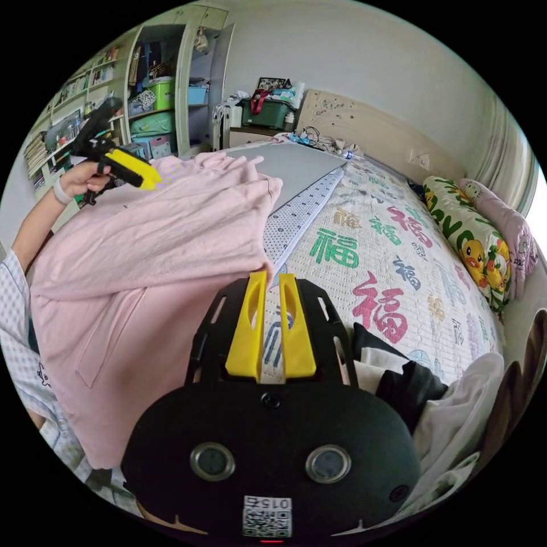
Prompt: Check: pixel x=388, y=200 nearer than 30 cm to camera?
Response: no

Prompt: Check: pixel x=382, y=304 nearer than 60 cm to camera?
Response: yes

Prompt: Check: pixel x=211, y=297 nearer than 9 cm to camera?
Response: no

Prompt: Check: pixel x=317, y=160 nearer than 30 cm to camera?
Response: no

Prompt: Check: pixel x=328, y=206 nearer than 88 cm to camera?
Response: yes

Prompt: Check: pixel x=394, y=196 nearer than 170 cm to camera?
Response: yes

